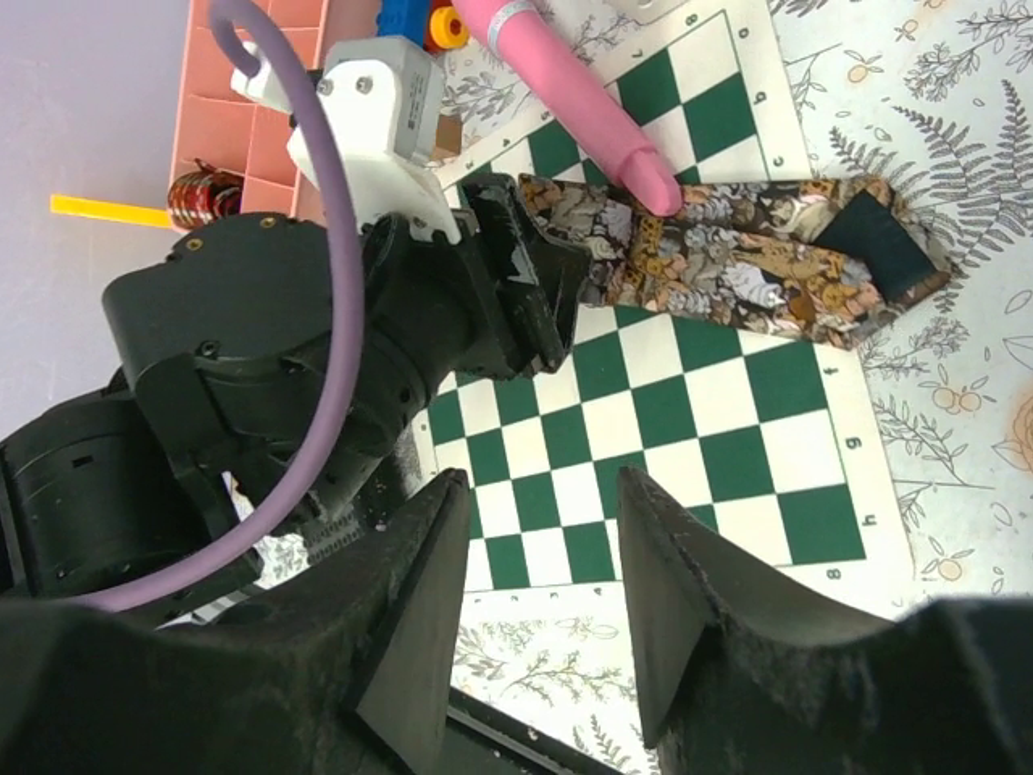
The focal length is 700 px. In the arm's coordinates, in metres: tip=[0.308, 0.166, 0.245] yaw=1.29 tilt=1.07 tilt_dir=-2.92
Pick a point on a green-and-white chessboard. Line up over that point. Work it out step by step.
Green-and-white chessboard: pixel (702, 402)
Where the gripper would land: (879, 435)
Gap right in the picture ≈ -0.093 m
Gap up in the picture ≈ 0.015 m
Picture right, in the arm's axes = (cos(yaw), sin(yaw)) = (cos(1.29), sin(1.29)) = (0.277, 0.961)
Picture up, in the arm's axes = (-sin(yaw), cos(yaw)) = (-0.961, 0.277)
Move = gap right · picture right + gap up · picture up = -0.093 · (0.277, 0.961) + 0.015 · (-0.961, 0.277) = (-0.040, -0.085) m
New position = tip + move = (0.308, 0.166) + (-0.040, -0.085) = (0.268, 0.081) m
Length of the move = √((-0.040)² + (-0.085)²) = 0.094 m
Lined up before the move (within 0.02 m)? 0.094 ≥ 0.02, so no
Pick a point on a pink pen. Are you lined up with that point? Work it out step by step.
Pink pen: pixel (536, 41)
Where the gripper would land: (879, 435)
Gap right in the picture ≈ -0.181 m
Gap up in the picture ≈ 0.234 m
Picture right, in the arm's axes = (cos(yaw), sin(yaw)) = (cos(1.29), sin(1.29)) = (0.277, 0.961)
Picture up, in the arm's axes = (-sin(yaw), cos(yaw)) = (-0.961, 0.277)
Move = gap right · picture right + gap up · picture up = -0.181 · (0.277, 0.961) + 0.234 · (-0.961, 0.277) = (-0.275, -0.109) m
New position = tip + move = (0.308, 0.166) + (-0.275, -0.109) = (0.033, 0.057) m
Length of the move = √((-0.275)² + (-0.109)²) = 0.296 m
Lined up (within 0.02 m)? 0.296 ≥ 0.02, so no
